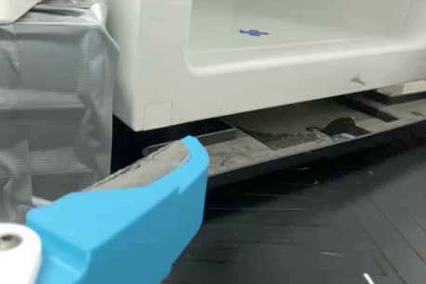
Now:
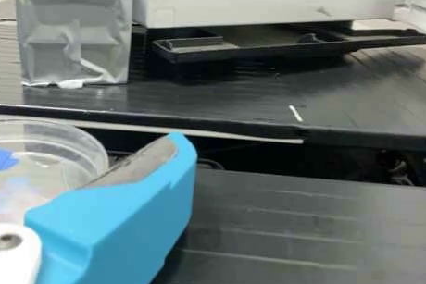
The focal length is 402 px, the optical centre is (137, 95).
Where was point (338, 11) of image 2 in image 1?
[374, 78]
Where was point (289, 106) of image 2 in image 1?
[364, 276]
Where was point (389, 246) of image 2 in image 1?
out of view
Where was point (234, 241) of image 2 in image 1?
out of view
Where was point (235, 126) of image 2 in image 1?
out of view
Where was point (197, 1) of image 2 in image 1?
[204, 87]
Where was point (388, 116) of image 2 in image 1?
out of view
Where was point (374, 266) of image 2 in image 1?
out of view
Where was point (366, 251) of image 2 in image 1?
out of view
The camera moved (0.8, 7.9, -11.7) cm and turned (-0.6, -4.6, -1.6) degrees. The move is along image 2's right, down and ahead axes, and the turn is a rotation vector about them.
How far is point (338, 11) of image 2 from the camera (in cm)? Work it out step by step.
Same point in image 1: (374, 78)
Lens distortion: too large to triangulate
Depth ~ 44.1 cm
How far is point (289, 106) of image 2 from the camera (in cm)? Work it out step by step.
Same point in image 1: (364, 276)
Lens distortion: too large to triangulate
Depth ~ 30.4 cm
